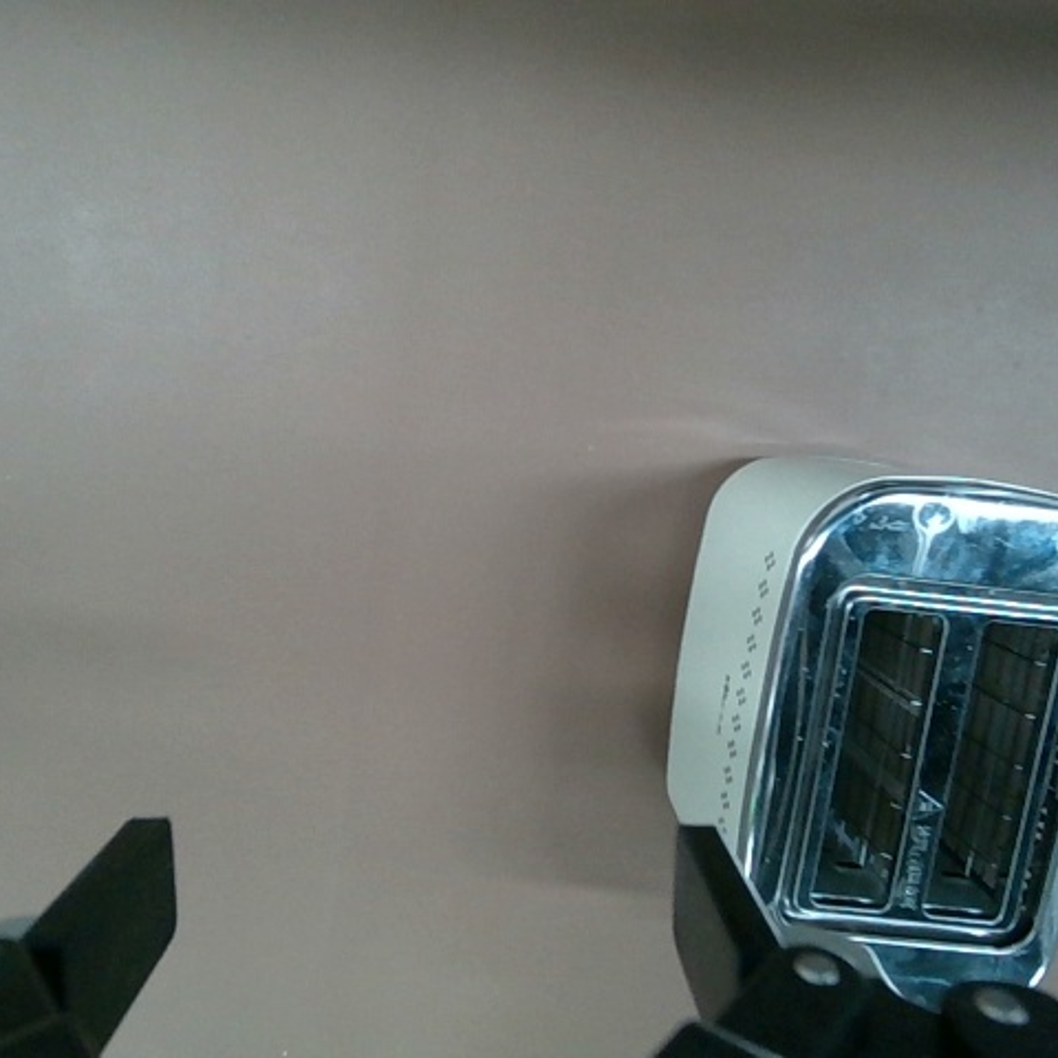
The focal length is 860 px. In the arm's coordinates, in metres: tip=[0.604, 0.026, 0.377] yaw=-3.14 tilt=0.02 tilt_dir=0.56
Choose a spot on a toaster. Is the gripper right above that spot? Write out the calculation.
Toaster: pixel (907, 649)
Spot straight below the gripper: (473, 553)
Gap right in the image ≈ 0.195 m
Gap up in the image ≈ -0.019 m
Image right, in the arm's axes = (cos(yaw), sin(yaw)) = (cos(-3.14), sin(-3.14)) = (-1.000, -0.002)
Image up, in the arm's axes = (-sin(yaw), cos(yaw)) = (0.002, -1.000)
Move = gap right × image right + gap up × image up = 0.195 × (-1.000, -0.002) + (-0.019) × (0.002, -1.000) = (-0.195, 0.019) m
Goal = tip + move = (0.604, 0.026) + (-0.195, 0.019) = (0.409, 0.045) m
Length of the move = √((-0.195)² + 0.019²) = 0.196 m
Lined up (within 0.02 m)? 0.196 ≥ 0.02, so no
